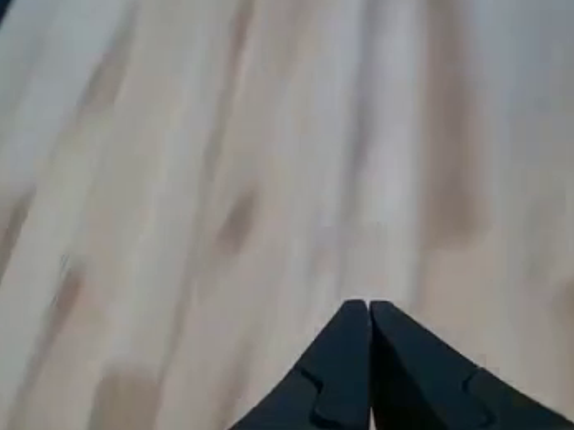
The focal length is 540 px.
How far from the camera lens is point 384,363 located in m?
0.082

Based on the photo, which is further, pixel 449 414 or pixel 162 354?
pixel 162 354

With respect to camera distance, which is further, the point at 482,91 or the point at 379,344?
the point at 482,91

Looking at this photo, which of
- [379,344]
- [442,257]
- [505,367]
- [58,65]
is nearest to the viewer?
[379,344]

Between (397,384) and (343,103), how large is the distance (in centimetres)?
30.6

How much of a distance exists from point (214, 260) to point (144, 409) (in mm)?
94

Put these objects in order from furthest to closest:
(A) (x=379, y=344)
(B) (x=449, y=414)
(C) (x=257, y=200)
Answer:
1. (C) (x=257, y=200)
2. (A) (x=379, y=344)
3. (B) (x=449, y=414)

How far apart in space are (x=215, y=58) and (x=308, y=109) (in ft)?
0.288

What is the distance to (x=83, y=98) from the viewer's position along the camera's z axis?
411 millimetres

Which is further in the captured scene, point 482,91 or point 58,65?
point 58,65

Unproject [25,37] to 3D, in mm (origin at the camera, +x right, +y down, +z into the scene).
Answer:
(-211, -144, 451)

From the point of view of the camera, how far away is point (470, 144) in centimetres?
33.1

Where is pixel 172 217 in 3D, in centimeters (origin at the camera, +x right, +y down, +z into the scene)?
(-7.3, 0.2, 35.2)

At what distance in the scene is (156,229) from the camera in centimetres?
35.1

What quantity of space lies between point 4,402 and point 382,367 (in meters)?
0.312

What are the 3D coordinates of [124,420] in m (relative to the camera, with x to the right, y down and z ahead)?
(-0.090, 0.116, 0.303)

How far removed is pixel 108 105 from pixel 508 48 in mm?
287

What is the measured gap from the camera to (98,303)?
33.7cm

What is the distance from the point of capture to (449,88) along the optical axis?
352mm

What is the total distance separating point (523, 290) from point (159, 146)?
0.830 ft

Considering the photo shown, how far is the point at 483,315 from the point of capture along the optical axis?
28.7 centimetres

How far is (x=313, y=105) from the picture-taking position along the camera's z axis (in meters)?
0.368

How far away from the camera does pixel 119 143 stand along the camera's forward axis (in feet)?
1.266
